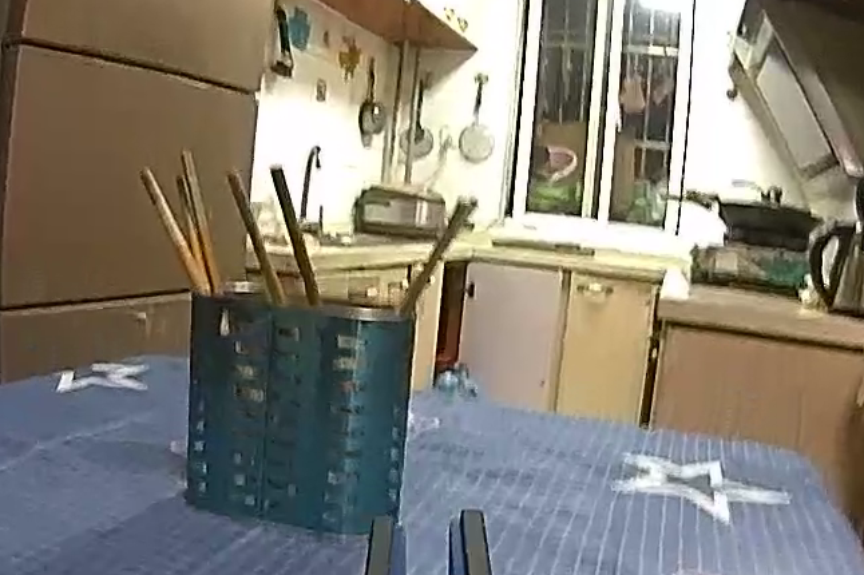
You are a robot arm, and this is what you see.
the blue utensil holder span across (metres)	0.14
distance from camera to the blue utensil holder (metres)	0.48
